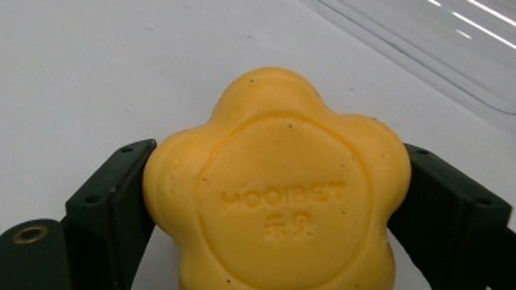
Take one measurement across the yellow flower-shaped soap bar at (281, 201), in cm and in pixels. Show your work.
Real size ≈ 5.4 cm
Opposite edges: (147, 201), (399, 201)
Size in pixels = 399 - 147 = 252 px
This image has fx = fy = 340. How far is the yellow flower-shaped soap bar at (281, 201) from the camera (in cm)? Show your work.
Distance from the camera = focal length · real size / size in pixels = 340 · 5.4 / 252 = 7.3 cm
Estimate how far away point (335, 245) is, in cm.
6.8
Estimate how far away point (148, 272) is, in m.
0.112
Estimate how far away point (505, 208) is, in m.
0.065
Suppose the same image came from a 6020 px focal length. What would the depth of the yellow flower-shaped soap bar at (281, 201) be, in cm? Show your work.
Distance from the camera = focal length · real size / size in pixels = 6020 · 5.4 / 252 = 129.0 cm
